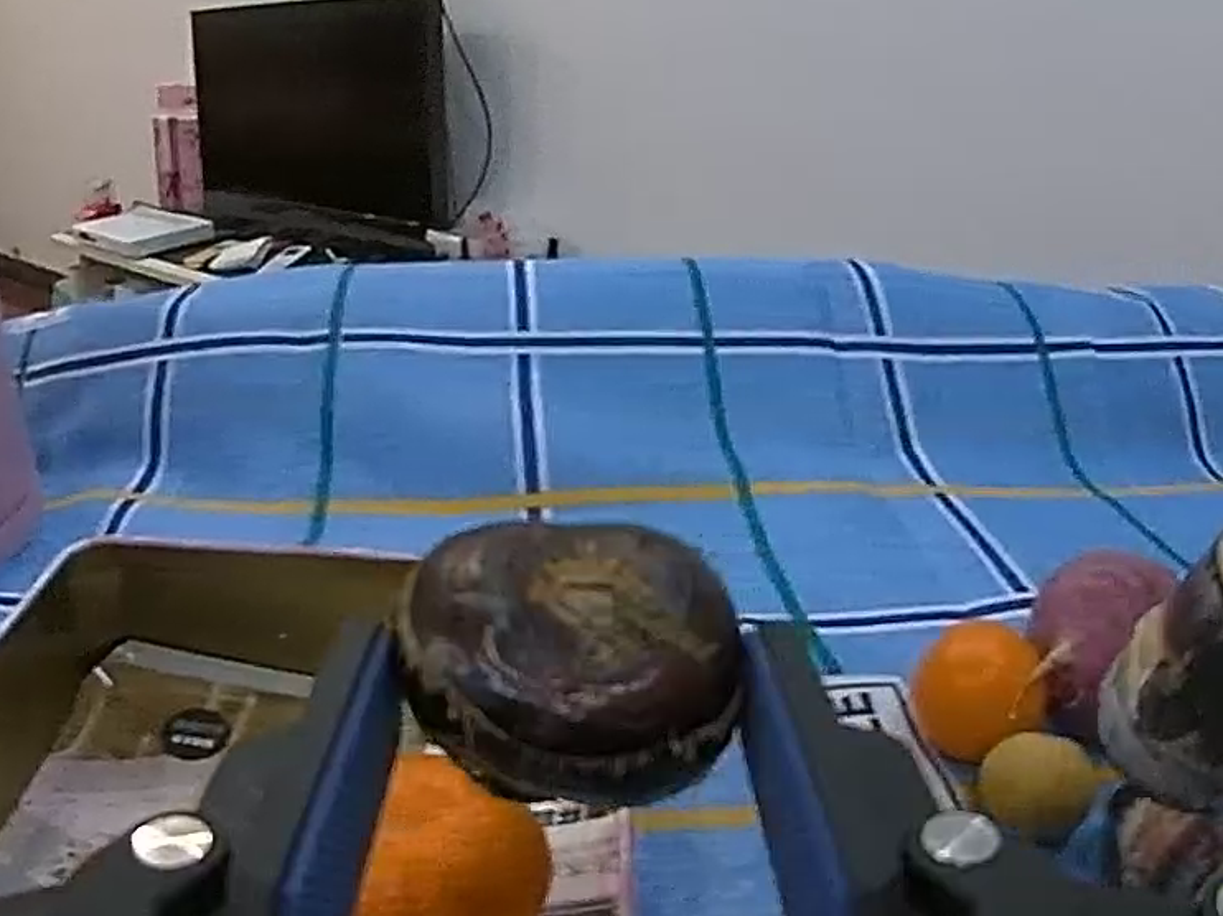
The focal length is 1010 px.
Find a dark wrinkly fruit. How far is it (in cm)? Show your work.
Position in the image: (569, 663)
Opposite edges: (401, 660), (745, 672)
Apparent size = √((745 - 401)² + (672 - 660)²) = 344 px
True size ≈ 3.9 cm
Depth = focal length · true size / apparent size = 1010 · 3.9 / 344 = 11.5 cm
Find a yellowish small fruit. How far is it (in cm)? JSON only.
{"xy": [1035, 778], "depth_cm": 20.4}
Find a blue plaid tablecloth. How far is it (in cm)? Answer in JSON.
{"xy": [928, 424], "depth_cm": 40.6}
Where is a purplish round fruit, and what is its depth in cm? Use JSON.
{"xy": [1093, 605], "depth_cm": 23.3}
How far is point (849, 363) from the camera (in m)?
0.419
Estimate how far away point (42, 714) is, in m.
0.226
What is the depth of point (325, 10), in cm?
183.1
